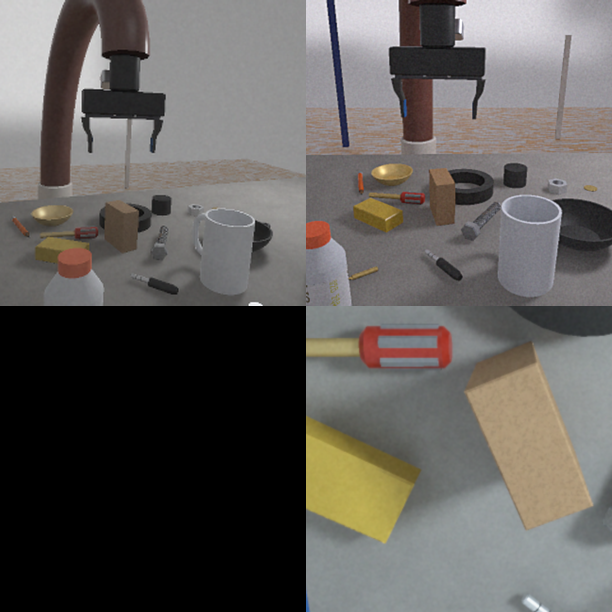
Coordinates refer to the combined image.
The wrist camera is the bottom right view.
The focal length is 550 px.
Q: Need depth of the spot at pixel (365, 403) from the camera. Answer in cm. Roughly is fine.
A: About 29 centimetres from the camera.
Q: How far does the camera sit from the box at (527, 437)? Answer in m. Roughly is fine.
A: Somewhere near 0.21 metres.
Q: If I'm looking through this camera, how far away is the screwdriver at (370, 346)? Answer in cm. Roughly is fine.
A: 26 centimetres, roughly.
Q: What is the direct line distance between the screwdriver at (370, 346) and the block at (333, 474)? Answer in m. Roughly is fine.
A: It's about 0.07 metres.
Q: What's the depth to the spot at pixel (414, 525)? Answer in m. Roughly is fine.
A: Looks like 0.31 metres.
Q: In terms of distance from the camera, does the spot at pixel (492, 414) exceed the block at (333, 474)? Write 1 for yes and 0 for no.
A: 0
